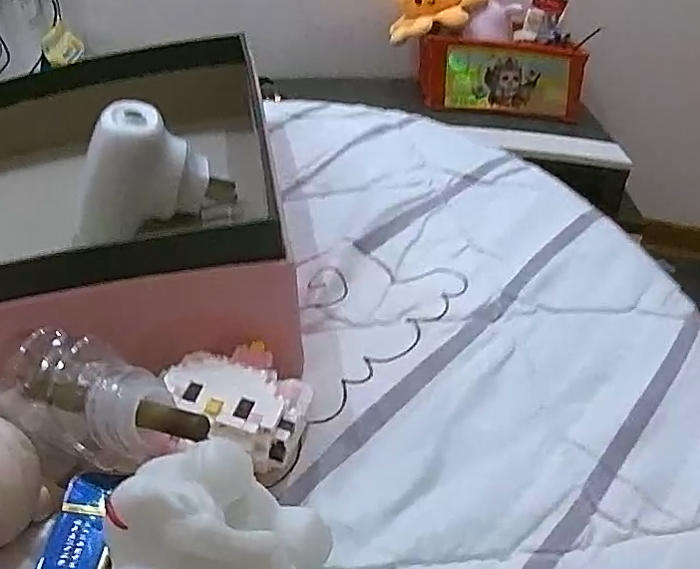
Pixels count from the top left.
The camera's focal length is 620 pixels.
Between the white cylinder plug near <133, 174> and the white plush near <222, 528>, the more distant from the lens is the white cylinder plug.
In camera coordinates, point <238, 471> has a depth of 12.4 centimeters.
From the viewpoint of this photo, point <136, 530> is 11.2 centimeters away.
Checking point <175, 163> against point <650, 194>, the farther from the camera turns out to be point <650, 194>.
